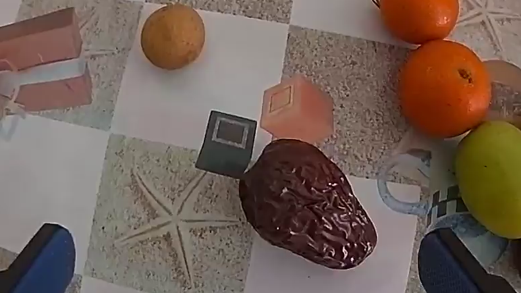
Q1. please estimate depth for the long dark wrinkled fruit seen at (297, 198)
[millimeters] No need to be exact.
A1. 130 mm

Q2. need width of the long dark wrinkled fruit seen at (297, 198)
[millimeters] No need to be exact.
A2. 33 mm

